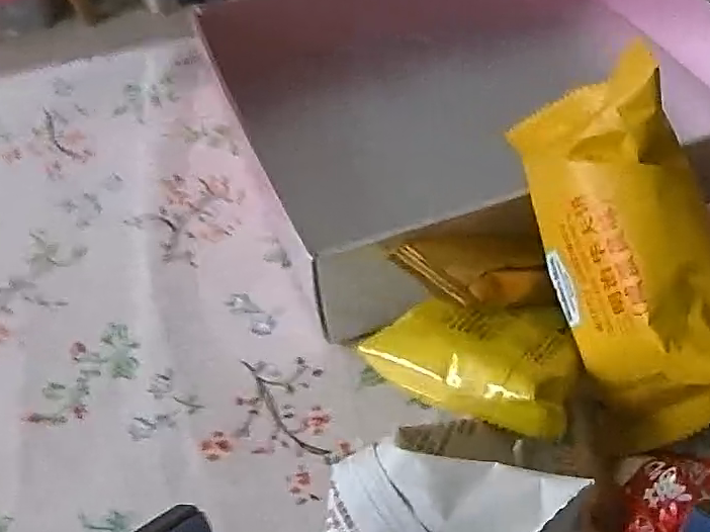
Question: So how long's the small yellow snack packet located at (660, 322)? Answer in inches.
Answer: 4.3

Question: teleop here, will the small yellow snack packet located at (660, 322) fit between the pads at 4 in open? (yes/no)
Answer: yes

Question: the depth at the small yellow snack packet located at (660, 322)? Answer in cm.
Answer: 20.1

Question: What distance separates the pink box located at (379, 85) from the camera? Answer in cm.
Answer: 36.9

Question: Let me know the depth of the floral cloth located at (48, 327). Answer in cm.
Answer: 27.1

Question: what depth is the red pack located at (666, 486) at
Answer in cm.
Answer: 20.1

